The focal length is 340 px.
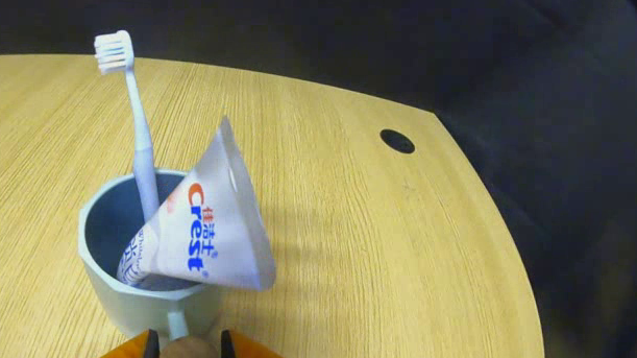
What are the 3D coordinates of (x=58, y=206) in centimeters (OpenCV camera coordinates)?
(-19.7, 2.3, 19.9)

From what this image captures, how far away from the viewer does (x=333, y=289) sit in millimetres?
238

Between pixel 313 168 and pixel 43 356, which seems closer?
pixel 43 356

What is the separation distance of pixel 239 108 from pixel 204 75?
0.10m

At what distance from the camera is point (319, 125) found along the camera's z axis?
16.08 inches

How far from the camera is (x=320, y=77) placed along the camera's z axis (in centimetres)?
52.4

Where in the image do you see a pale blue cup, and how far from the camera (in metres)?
[143,299], 0.109 metres

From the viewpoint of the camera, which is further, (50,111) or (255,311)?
(50,111)

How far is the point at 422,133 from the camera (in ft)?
1.64

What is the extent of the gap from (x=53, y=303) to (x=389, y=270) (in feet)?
0.84

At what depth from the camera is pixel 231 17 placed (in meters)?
0.42

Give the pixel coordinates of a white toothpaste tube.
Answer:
[207, 234]

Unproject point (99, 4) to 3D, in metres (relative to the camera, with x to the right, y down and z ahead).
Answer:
(-0.292, -0.312, 0.358)

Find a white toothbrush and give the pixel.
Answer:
[135, 121]

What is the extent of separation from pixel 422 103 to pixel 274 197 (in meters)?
0.41

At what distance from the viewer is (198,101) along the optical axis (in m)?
0.37

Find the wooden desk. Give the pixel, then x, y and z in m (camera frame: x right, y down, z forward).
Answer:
(403, 278), at (0.080, 0.091, 0.271)

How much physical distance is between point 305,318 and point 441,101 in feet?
1.66

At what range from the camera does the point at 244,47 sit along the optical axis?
1.526 ft

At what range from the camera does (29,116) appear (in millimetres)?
261

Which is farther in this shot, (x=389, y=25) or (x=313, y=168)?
(x=389, y=25)
